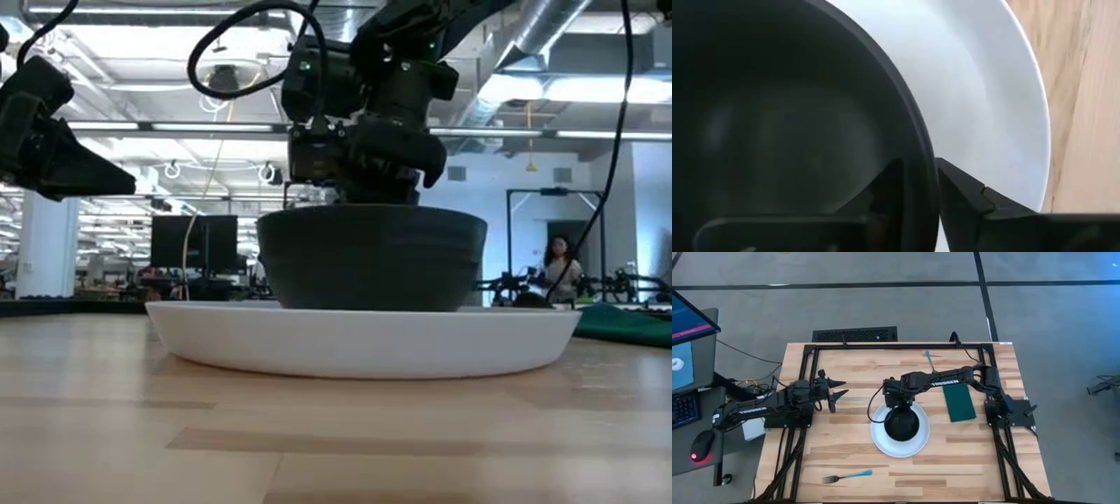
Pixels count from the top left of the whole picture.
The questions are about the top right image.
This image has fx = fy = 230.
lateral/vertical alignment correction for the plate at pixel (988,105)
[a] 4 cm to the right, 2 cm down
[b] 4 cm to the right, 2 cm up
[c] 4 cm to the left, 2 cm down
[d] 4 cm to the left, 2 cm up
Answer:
b
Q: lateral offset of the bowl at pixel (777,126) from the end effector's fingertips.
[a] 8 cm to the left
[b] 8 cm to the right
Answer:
a
